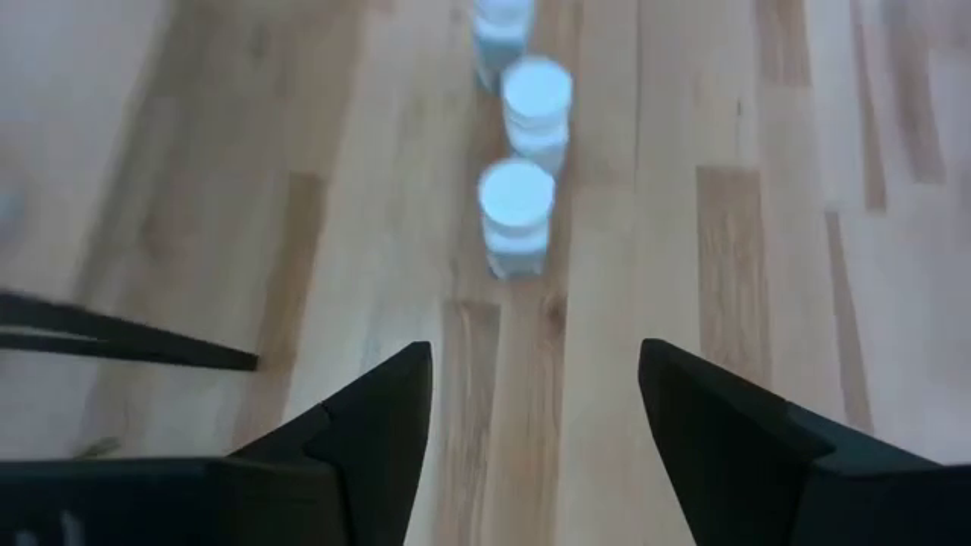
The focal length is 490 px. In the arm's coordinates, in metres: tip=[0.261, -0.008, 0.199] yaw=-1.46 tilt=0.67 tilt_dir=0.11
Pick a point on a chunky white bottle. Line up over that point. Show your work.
Chunky white bottle: pixel (537, 82)
Spot straight below the gripper: (510, 413)
Gap right in the picture ~ 0.017 m
Gap up in the picture ~ 0.176 m
Picture right, in the arm's axes = (cos(yaw), sin(yaw)) = (cos(-1.46), sin(-1.46)) = (0.111, -0.994)
Picture up, in the arm's axes = (-sin(yaw), cos(yaw)) = (0.994, 0.111)
Move = gap right * picture right + gap up * picture up = 0.017 * (0.111, -0.994) + 0.176 * (0.994, 0.111) = (0.177, 0.003) m
Target = tip + move = (0.261, -0.008) + (0.177, 0.003) = (0.438, -0.005) m
Length of the move = sqrt(0.177**2 + 0.003**2) = 0.177 m
Lined up before the move (within 0.02 m)? 0.177 >= 0.02, so no
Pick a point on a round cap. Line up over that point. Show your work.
Round cap: pixel (518, 187)
Spot straight below the gripper: (510, 413)
Gap right in the picture ~ 0.004 m
Gap up in the picture ~ 0.110 m
Picture right, in the arm's axes = (cos(yaw), sin(yaw)) = (cos(-1.46), sin(-1.46)) = (0.111, -0.994)
Picture up, in the arm's axes = (-sin(yaw), cos(yaw)) = (0.994, 0.111)
Move = gap right * picture right + gap up * picture up = 0.004 * (0.111, -0.994) + 0.110 * (0.994, 0.111) = (0.110, 0.008) m
Target = tip + move = (0.261, -0.008) + (0.110, 0.008) = (0.371, 0.000) m
Length of the move = sqrt(0.110**2 + 0.008**2) = 0.110 m
Lined up before the move (within 0.02 m)? 0.110 >= 0.02, so no
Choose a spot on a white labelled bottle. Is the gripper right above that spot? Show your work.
White labelled bottle: pixel (510, 37)
Spot straight below the gripper: (510, 413)
Gap right in the picture ~ 0.003 m
Gap up in the picture ~ 0.232 m
Picture right, in the arm's axes = (cos(yaw), sin(yaw)) = (cos(-1.46), sin(-1.46)) = (0.111, -0.994)
Picture up, in the arm's axes = (-sin(yaw), cos(yaw)) = (0.994, 0.111)
Move = gap right * picture right + gap up * picture up = 0.003 * (0.111, -0.994) + 0.232 * (0.994, 0.111) = (0.231, 0.023) m
Target = tip + move = (0.261, -0.008) + (0.231, 0.023) = (0.492, 0.015) m
Length of the move = sqrt(0.231**2 + 0.023**2) = 0.232 m
Lined up (within 0.02 m)? 0.232 >= 0.02, so no
